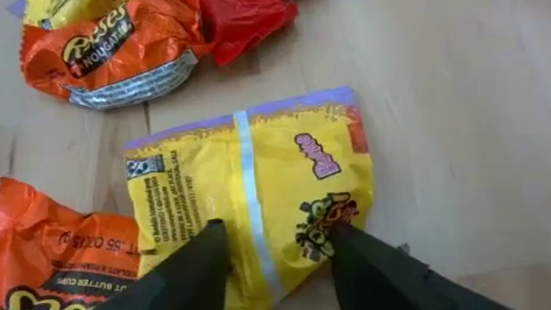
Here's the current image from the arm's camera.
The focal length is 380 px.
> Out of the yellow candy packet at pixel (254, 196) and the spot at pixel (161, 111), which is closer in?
The yellow candy packet at pixel (254, 196).
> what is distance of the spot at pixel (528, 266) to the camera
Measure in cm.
11.0 cm.
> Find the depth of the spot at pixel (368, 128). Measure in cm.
12.8 cm.
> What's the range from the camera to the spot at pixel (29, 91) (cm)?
14.6 cm.
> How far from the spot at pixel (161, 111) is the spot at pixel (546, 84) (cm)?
13.0 cm.
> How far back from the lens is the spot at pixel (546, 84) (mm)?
129 mm.
